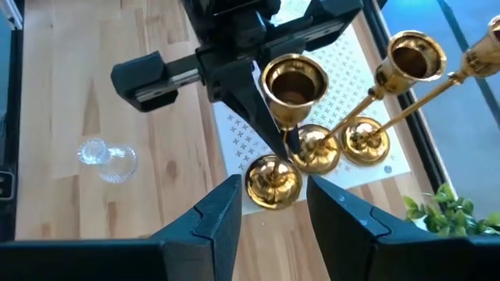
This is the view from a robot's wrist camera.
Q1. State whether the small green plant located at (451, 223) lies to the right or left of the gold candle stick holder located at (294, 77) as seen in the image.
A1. right

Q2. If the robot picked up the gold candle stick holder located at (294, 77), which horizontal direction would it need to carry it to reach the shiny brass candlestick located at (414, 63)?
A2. right

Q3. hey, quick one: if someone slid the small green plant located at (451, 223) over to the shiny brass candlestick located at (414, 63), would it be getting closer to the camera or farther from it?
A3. closer

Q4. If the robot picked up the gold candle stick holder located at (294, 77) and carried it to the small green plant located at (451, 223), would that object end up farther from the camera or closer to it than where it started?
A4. farther

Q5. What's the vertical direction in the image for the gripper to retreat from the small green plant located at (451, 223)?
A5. up

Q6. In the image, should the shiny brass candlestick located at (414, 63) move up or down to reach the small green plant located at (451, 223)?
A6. down

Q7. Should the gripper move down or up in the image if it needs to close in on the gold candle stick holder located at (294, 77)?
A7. up

